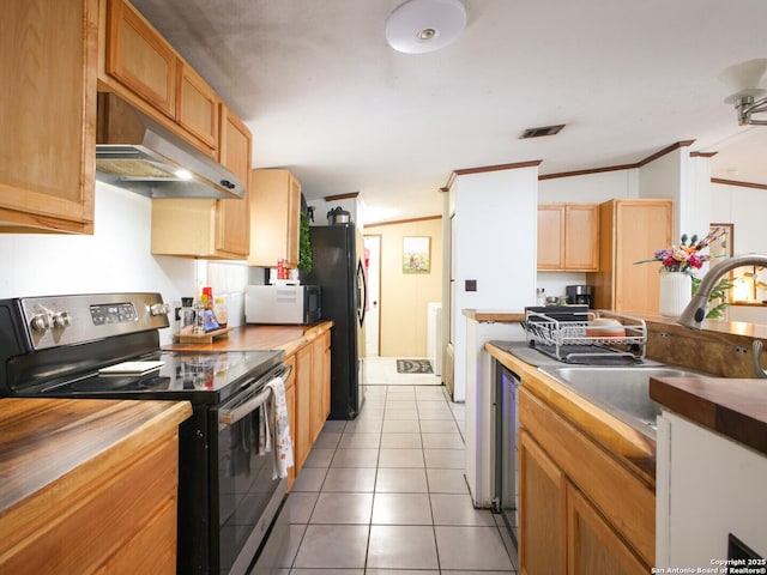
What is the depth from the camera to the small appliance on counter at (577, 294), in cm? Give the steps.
Edge pixels: (565, 296), (592, 296)
Actual span across the line of sight ~ 31.6 cm
Apparent span = 592 - 565 = 27 px
Focal length ~ 380 px
Depth = focal length * actual span / apparent span = 380 * 31.6 / 27 = 444.7 cm
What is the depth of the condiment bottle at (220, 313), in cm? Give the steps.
Edge pixels: (217, 297), (224, 327)
Actual span across the line of sight ~ 17.5 cm
Apparent span = sqrt((224 - 217)**2 + (327 - 297)**2) = 31 px
Depth = focal length * actual span / apparent span = 380 * 17.5 / 31 = 214.5 cm
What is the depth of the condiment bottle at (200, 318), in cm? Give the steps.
Edge pixels: (199, 301), (199, 335)
Actual span across the line of sight ~ 17.3 cm
Apparent span = 335 - 301 = 34 px
Depth = focal length * actual span / apparent span = 380 * 17.3 / 34 = 193.4 cm
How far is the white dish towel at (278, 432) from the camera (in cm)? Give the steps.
Edge pixels: (271, 379), (283, 479)
Actual span across the line of sight ~ 38.5 cm
Apparent span = sqrt((283 - 271)**2 + (479 - 379)**2) = 101 px
Depth = focal length * actual span / apparent span = 380 * 38.5 / 101 = 144.9 cm
